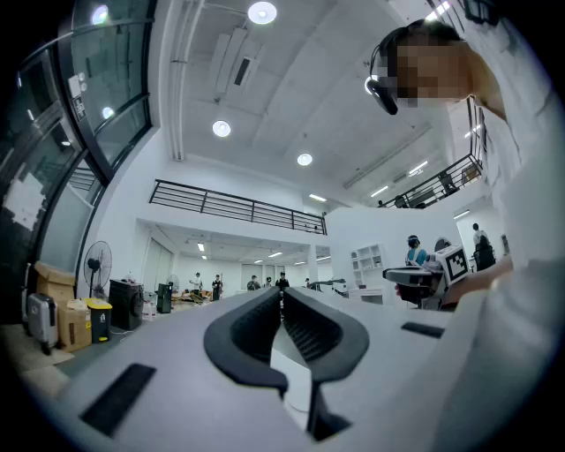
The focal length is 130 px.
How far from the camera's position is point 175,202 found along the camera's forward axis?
3.198 meters

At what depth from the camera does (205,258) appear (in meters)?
6.433

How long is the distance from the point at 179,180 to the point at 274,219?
3318mm

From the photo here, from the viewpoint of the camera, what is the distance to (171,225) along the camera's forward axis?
9.491 ft

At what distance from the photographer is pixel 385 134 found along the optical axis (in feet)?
12.656

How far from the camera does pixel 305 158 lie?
14.972ft

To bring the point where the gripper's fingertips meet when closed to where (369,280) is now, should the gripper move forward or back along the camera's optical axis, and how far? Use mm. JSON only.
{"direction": "forward", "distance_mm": 3090}

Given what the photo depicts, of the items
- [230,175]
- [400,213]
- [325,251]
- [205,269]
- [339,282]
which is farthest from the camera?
[205,269]

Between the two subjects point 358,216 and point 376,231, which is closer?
point 376,231

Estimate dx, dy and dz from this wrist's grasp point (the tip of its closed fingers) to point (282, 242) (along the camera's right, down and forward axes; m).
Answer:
(0.086, 0.561, 4.169)

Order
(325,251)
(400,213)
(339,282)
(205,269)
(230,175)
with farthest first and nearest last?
(205,269) → (325,251) → (230,175) → (339,282) → (400,213)

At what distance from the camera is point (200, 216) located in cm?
327.5

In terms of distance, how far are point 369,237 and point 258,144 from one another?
5.124m

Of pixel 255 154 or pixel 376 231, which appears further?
pixel 255 154

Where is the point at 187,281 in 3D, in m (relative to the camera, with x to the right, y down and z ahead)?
(-4.710, 2.958, 5.714)

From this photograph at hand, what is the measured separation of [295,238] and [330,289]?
192.2 centimetres

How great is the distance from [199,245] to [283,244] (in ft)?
9.875

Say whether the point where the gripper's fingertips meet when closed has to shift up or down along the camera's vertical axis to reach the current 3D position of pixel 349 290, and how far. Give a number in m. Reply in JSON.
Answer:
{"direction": "down", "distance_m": 1.915}

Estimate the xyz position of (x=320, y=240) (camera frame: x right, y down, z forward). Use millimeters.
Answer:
(1513, 652, 4911)

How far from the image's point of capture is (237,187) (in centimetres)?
441.4

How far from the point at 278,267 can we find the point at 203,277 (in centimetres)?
406.4

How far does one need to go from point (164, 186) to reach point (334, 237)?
19.241 feet

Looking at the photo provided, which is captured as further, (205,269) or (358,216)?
(205,269)

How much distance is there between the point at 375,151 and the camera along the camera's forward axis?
15.142 ft

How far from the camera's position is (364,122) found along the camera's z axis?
363.5 cm

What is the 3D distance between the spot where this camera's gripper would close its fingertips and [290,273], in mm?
7211

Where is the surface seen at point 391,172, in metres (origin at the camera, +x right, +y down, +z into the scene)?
(5.631, -2.571, 5.356)
